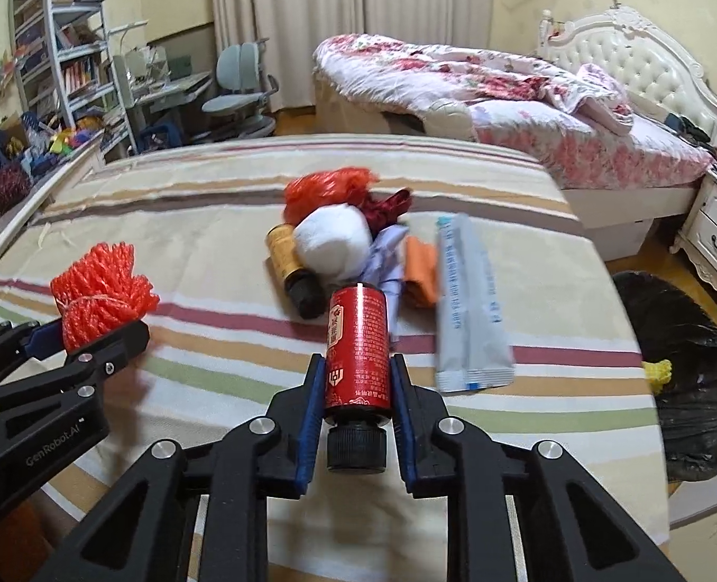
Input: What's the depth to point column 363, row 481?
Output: Approximately 122 millimeters
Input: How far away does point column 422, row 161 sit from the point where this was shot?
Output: Approximately 332 millimeters
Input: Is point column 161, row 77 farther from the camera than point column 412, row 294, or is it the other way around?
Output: Point column 161, row 77
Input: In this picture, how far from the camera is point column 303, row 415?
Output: Approximately 86 millimeters
